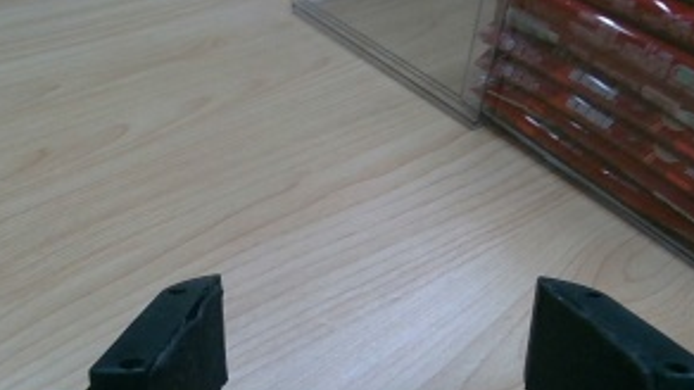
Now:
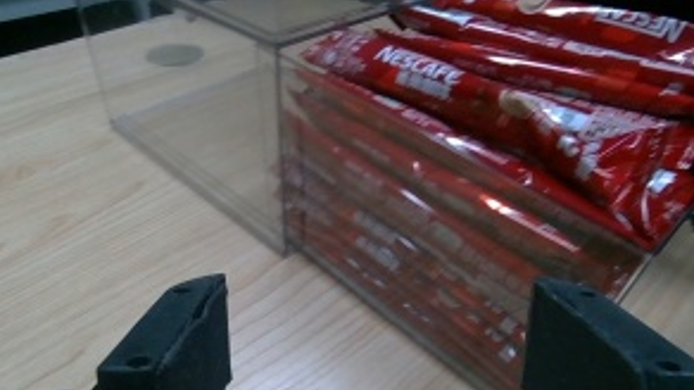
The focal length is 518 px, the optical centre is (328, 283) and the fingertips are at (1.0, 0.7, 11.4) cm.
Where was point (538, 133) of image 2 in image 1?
out of view
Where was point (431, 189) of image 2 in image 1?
[681, 30]
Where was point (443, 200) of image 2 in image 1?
[692, 42]
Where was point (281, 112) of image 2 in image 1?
out of view
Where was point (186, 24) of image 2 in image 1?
out of view
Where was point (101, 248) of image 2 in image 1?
[298, 107]
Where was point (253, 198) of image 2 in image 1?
[441, 76]
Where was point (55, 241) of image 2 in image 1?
[255, 99]
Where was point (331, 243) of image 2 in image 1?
[531, 111]
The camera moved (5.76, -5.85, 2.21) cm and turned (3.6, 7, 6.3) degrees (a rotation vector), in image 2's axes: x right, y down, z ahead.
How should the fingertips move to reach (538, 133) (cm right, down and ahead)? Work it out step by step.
In image 1: out of view, so can't triangulate
Estimated depth ≈ 16.5 cm
Right of the camera = (x − centre x) × depth ÷ focal length = (538 − 328) × 16.5 ÷ 518 = 6.7 cm
Down from the camera = (y − centre y) × depth ÷ focal length = (133 − 283) × 16.5 ÷ 518 = -4.8 cm
Offset = (right, down, depth) − fingertips = (6.7, -4.8, 16.5) − (1.0, 0.7, 11.4) = (5.7, -5.5, 5.1) cm
Between the fingers? no
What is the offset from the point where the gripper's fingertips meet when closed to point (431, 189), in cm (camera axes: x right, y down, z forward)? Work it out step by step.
In image 1: (681, 30)
Lens distortion: small
Corrected for the turn = (681, 30) rotated by (-3.6, -7, -6.3) degrees = (562, 54)
Disparity in y = 54 − 189 = -135 px
Pixels from centre = 54 − 283 = -229 px
Depth = (focal length × move down − pixels from centre × move ahead) ÷ disparity = (518 × (-5.85) − (-229) × 2.21) ÷ (-135) = (-3030.3 − (-506.09)) ÷ (-135) = -2524.21 ÷ (-135) = 18.7 cm
Right of the camera = (x − centre x) × depth ÷ focal length = (431 − 328) × 18.7 ÷ 518 = 3.7 cm
Down from the camera = (y − centre y) × depth ÷ focal length = (189 − 283) × 18.7 ÷ 518 = -3.4 cm
Offset = (right, down, depth) − fingertips = (3.7, -3.4, 18.7) − (1.0, 0.7, 11.4) = (2.7, -4.1, 7.3) cm
Between the fingers? no
